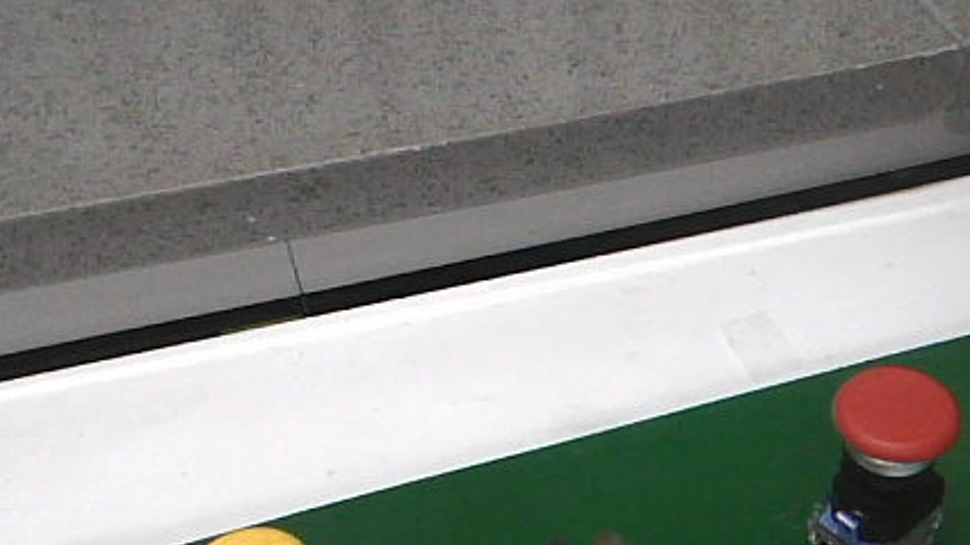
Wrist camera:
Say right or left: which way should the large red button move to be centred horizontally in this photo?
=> left
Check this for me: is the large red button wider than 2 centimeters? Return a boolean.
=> true
